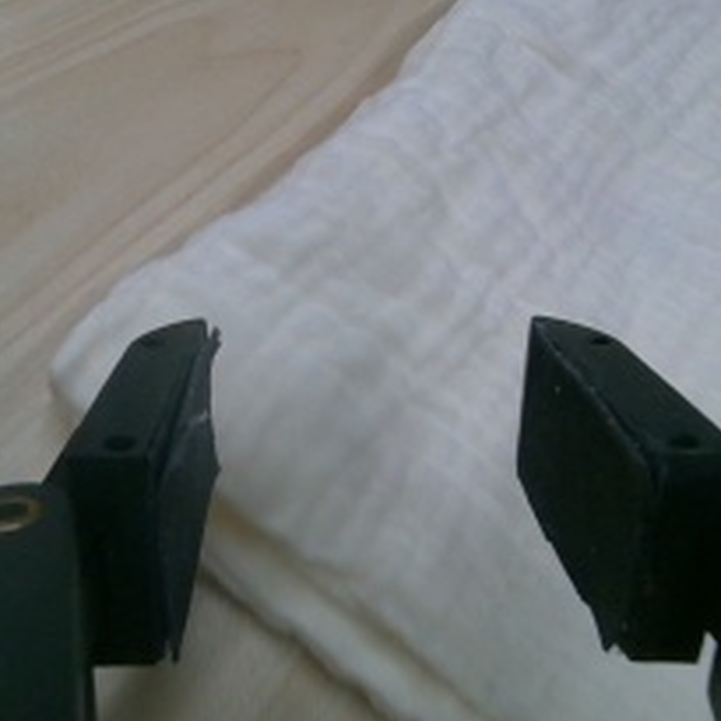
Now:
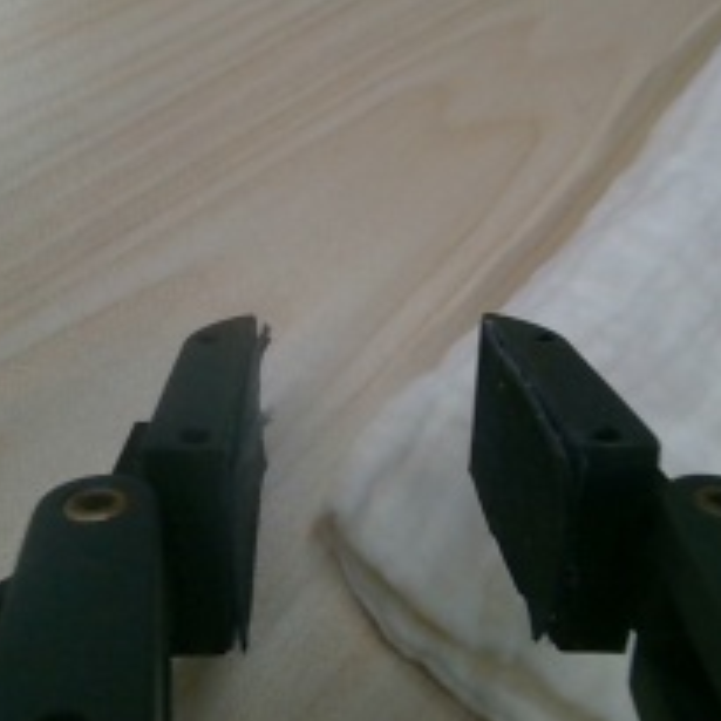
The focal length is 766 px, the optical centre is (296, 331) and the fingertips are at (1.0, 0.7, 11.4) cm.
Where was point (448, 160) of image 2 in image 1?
[208, 81]
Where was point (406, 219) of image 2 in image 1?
[160, 131]
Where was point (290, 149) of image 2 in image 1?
[55, 70]
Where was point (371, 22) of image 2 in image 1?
out of view
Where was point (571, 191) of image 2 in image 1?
[320, 107]
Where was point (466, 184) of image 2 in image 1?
[222, 102]
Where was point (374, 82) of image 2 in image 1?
[147, 15]
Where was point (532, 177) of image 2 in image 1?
[286, 96]
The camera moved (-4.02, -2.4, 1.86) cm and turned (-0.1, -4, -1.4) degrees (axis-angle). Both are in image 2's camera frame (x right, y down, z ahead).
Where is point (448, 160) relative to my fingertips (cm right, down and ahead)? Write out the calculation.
Match in image 1: (208, 81)
Lens distortion: small
Without the rotation = (208, 81) rotated by (0.1, 4, 1.4) degrees = (268, 79)
Shift in x = 268 − 448 = -180 px
Pixels from centre = 268 − 296 = -28 px
Depth = (focal length × move right − pixels from centre × move ahead) / shift = (766 × (-4.02) − (-28) × 1.86) / (-180) = (-3079.32 − (-52.08)) / (-180) = -3027.24 / (-180) = 16.8 cm
Right of the camera = (x − centre x) × depth / focal length = (448 − 296) × 16.8 / 766 = 3.3 cm
Down from the camera = (y − centre y) × depth / focal length = (160 − 331) × 16.8 / 766 = -3.8 cm
Offset = (right, down, depth) − fingertips = (3.3, -3.8, 16.8) − (1.0, 0.7, 11.4) = (2.3, -4.5, 5.4) cm
Between the fingers? no
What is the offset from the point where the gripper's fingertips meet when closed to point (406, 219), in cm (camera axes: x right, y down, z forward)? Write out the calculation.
Match in image 1: (160, 131)
Lens distortion: small
Without the rotation = (160, 131) rotated by (0.1, 4, 1.4) degrees = (219, 129)
Shift in x = 219 − 406 = -187 px
Pixels from centre = 219 − 296 = -77 px
Depth = (focal length × move right − pixels from centre × move ahead) / shift = (766 × (-4.02) − (-77) × 1.86) / (-187) = (-3079.32 − (-143.22)) / (-187) = -2936.1 / (-187) = 15.7 cm
Right of the camera = (x − centre x) × depth / focal length = (406 − 296) × 15.7 / 766 = 2.3 cm
Down from the camera = (y − centre y) × depth / focal length = (219 − 331) × 15.7 / 766 = -2.3 cm
Offset = (right, down, depth) − fingertips = (2.3, -2.3, 15.7) − (1.0, 0.7, 11.4) = (1.3, -3.0, 4.3) cm
Between the fingers? no
